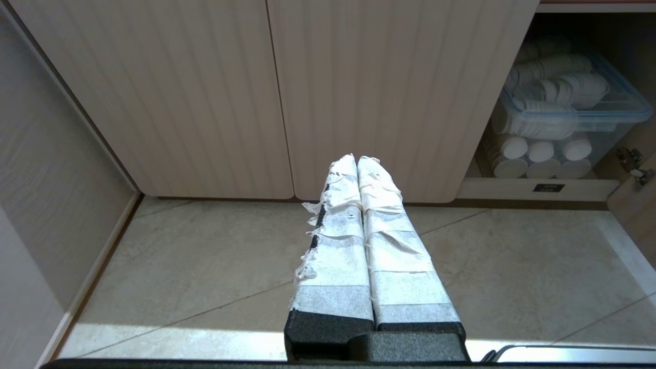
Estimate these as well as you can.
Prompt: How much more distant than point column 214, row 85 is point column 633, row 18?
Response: 16.6cm

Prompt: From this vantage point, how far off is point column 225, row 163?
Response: 80.8cm

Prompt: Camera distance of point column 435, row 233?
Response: 89.0cm

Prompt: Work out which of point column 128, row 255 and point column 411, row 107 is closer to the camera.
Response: point column 411, row 107

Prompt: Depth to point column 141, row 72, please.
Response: 62.5cm

